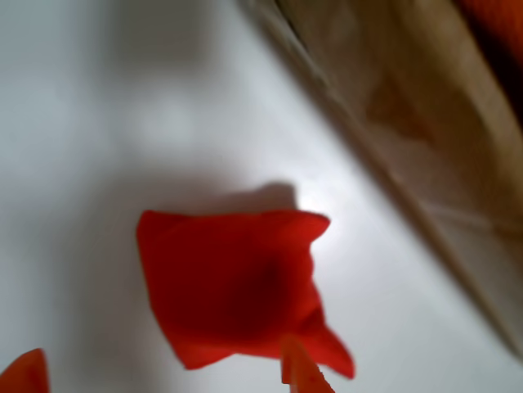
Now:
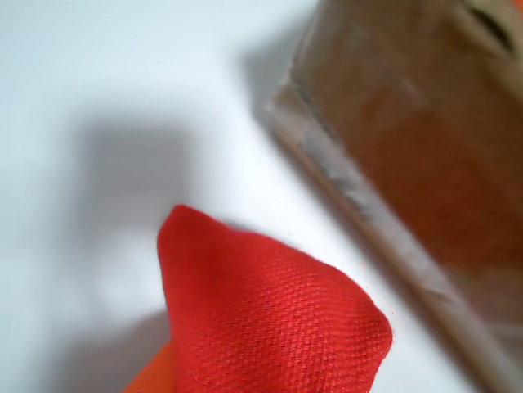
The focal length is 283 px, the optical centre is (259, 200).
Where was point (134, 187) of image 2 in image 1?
[146, 94]
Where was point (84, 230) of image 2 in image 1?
[117, 133]
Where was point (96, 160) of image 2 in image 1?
[111, 72]
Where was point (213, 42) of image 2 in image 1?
out of view
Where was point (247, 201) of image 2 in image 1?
[242, 101]
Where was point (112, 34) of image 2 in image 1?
out of view
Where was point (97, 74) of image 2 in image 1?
out of view
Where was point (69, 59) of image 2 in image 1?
out of view
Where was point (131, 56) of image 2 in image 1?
out of view
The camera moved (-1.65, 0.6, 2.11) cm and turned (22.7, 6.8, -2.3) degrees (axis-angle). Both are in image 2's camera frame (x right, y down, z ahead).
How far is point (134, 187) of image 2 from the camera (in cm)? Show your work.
Same point in image 1: (146, 94)
Lens distortion: small
With the camera's turn undone = (146, 94) rotated by (-22.7, -6.8, 2.3) degrees = (116, 203)
Disparity in x = 116 − 134 = -18 px
Pixels from centre = 116 − 259 = -143 px
Depth = (focal length × move right − pixels from centre × move ahead) / disparity = (283 × (-1.65) − (-143) × 2.11) / (-18) = (-466.95 − (-301.73)) / (-18) = -165.22 / (-18) = 9.2 cm
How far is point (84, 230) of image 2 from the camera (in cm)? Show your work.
Same point in image 1: (117, 133)
Lens distortion: small
With the camera's turn undone = (117, 133) rotated by (-22.7, -6.8, 2.3) degrees = (76, 240)
Disparity in y = 240 − 230 = 10 px
Pixels from centre = 240 − 200 = 40 px
Depth = (focal length × move down − pixels from centre × move ahead) / disparity = (283 × 0.6 − 40 × 2.11) / 10 = (169.8 − 84.4) / 10 = 85.4 / 10 = 8.5 cm
